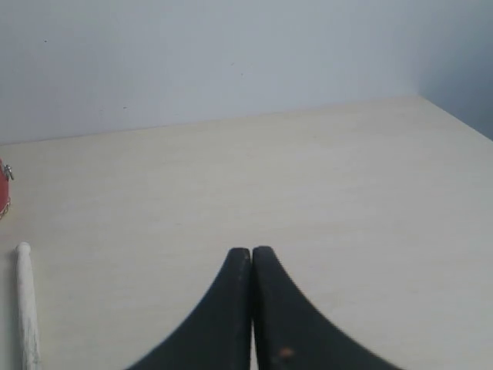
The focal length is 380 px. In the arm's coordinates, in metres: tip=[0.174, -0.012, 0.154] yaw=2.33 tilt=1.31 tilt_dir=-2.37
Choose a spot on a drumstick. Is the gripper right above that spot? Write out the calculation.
Drumstick: at (28, 320)
Spot straight below the gripper: below the picture
Offset right in the picture ≈ -0.199 m
Offset up in the picture ≈ 0.121 m
Picture right, in the arm's axes = (cos(yaw), sin(yaw)) = (cos(2.33), sin(2.33)) = (-0.688, 0.725)
Picture up, in the arm's axes = (-sin(yaw), cos(yaw)) = (-0.725, -0.688)
Move = offset right * picture right + offset up * picture up = -0.199 * (-0.688, 0.725) + 0.121 * (-0.725, -0.688) = (0.049, -0.228) m
Goal = tip + move = (0.174, -0.012) + (0.049, -0.228) = (0.223, -0.240) m
Distance to move = sqrt(0.049^2 + (-0.228)^2) = 0.233 m
Lined up (within 0.02 m)? 0.233 >= 0.02, so no
